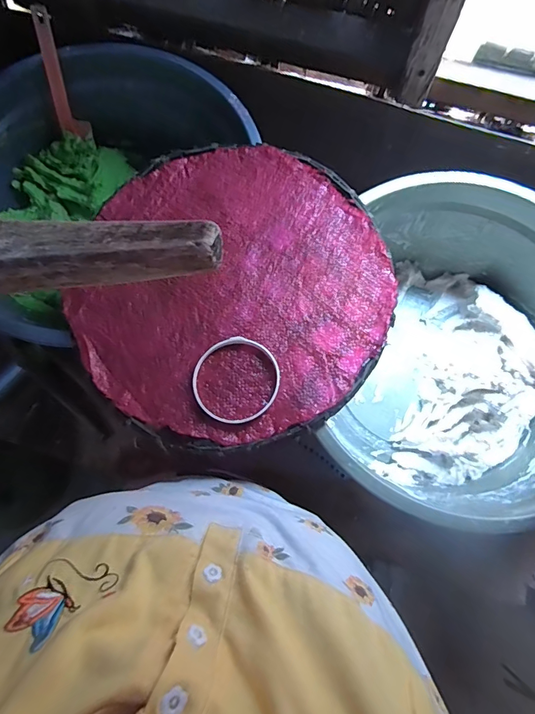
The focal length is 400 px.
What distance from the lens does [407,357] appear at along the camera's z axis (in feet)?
2.03

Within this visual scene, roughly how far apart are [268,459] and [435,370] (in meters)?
0.28

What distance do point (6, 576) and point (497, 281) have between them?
2.185 ft

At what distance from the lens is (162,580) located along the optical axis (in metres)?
0.26

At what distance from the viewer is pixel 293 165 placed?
0.48 m

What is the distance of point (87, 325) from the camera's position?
0.43 meters

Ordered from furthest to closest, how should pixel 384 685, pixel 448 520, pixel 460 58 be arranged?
pixel 460 58 > pixel 448 520 > pixel 384 685

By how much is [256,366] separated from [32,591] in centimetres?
26.3

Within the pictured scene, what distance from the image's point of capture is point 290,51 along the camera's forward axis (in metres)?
0.61

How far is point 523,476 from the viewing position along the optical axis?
0.50 m

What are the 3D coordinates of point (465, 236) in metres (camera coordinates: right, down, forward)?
(0.283, -0.173, 0.578)

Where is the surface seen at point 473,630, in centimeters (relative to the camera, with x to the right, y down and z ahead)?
(33.3, 44.3, 65.3)

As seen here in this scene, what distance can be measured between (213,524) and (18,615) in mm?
124

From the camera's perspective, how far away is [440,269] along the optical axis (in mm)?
651

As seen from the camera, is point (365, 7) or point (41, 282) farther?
point (365, 7)

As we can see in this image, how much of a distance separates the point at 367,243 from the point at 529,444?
1.177ft

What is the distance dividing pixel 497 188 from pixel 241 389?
399 millimetres

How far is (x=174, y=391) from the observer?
418 mm

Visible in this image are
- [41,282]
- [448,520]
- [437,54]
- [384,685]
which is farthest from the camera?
[437,54]

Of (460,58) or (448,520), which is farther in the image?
(460,58)

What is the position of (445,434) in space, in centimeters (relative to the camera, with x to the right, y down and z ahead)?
(25.7, 11.3, 58.3)

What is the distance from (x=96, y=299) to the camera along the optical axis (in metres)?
0.44

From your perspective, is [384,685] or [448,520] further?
[448,520]
